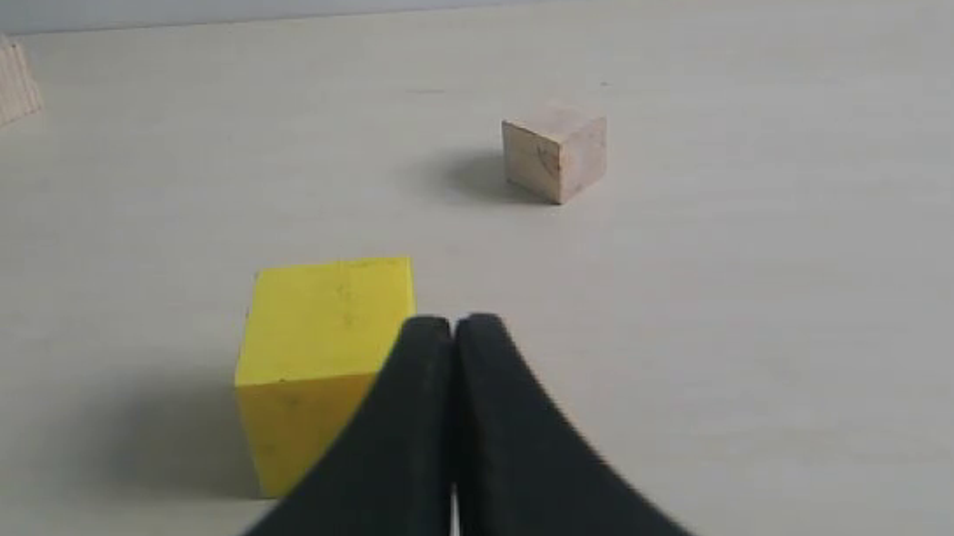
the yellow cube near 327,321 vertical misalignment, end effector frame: 9.5 cm down
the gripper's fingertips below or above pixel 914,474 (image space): above
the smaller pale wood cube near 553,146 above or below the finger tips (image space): above
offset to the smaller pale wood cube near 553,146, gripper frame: 5.9 cm right; 8.2 cm down; 30.9 cm forward
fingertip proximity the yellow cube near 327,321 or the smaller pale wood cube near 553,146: yellow cube
